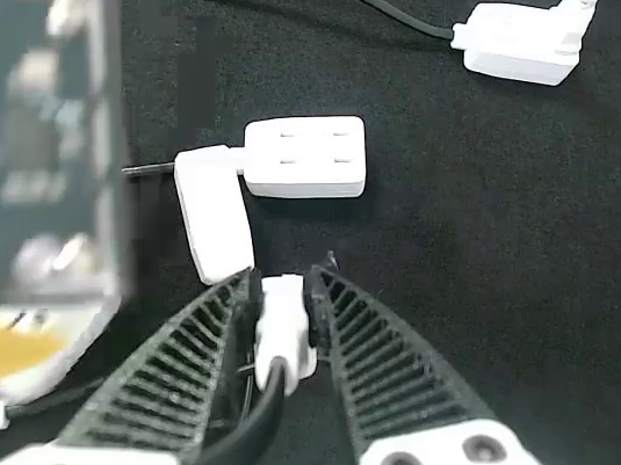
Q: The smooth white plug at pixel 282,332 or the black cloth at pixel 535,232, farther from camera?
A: The black cloth
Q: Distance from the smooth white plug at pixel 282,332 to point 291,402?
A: About 3.5 inches
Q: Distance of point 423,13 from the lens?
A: About 10.1 inches
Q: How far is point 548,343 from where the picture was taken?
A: About 8.4 inches
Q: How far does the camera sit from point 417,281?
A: About 8.6 inches
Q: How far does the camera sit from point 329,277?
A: About 5.2 inches
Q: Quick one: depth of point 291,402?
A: About 7.9 inches
